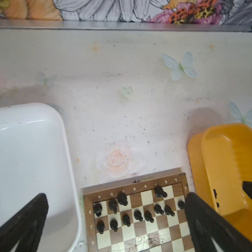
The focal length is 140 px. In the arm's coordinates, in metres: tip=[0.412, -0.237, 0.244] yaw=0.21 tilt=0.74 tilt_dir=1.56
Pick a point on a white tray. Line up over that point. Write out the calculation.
White tray: pixel (8, 152)
Spot straight below the gripper: (95, 173)
Offset right in the picture: about -0.174 m
Offset up in the picture: about 0.040 m
Picture right, in the arm's axes = (cos(yaw), sin(yaw)) = (cos(0.21), sin(0.21)) = (0.978, 0.208)
Picture up, in the arm's axes = (-sin(yaw), cos(yaw)) = (-0.208, 0.978)
Move = offset right * picture right + offset up * picture up = -0.174 * (0.978, 0.208) + 0.040 * (-0.208, 0.978) = (-0.178, 0.003) m
Target = tip + move = (0.412, -0.237) + (-0.178, 0.003) = (0.234, -0.234) m
Length of the move = sqrt((-0.178)^2 + 0.003^2) = 0.178 m
Lined up already (within 0.02 m)? 0.178 >= 0.02, so no
